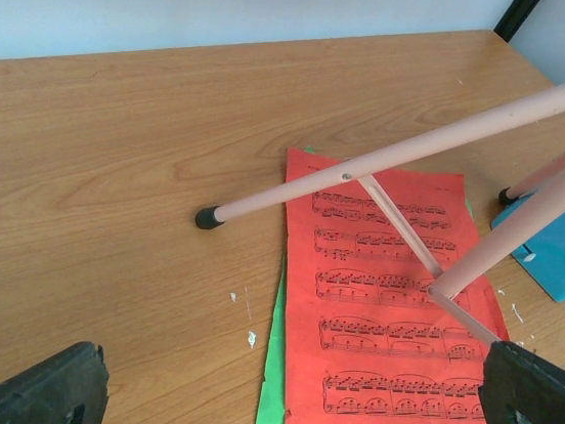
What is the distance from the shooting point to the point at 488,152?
53.4 cm

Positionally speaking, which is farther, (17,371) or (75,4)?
(75,4)

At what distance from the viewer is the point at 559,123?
0.623 m

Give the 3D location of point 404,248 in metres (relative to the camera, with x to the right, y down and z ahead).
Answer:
(0.123, 0.037, 0.400)

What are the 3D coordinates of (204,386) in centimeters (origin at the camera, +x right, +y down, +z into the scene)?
(-5.7, 12.6, 28.7)

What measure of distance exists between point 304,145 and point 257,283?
0.606 feet

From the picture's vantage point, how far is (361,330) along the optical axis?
13.37 inches

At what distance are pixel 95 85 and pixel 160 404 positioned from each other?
1.116ft

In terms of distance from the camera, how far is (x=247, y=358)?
0.305 metres

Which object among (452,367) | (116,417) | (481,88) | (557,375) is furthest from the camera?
(481,88)

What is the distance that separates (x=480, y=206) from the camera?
1.532 ft

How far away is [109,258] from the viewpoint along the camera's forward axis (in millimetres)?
328

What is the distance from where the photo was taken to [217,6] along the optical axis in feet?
1.651

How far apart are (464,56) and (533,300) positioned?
45.4 cm

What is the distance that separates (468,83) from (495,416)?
64.6 cm

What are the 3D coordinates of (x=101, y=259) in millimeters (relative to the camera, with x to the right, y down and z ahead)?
(-147, 39, 326)

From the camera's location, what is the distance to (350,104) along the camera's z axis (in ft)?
1.723

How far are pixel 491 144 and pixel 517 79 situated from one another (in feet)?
0.719

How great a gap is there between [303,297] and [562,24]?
0.738 meters

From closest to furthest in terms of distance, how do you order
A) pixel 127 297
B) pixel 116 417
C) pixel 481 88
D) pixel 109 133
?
pixel 116 417 → pixel 127 297 → pixel 109 133 → pixel 481 88

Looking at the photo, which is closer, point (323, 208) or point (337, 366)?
point (337, 366)

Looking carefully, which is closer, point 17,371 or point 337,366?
point 17,371

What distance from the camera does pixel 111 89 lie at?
443 millimetres
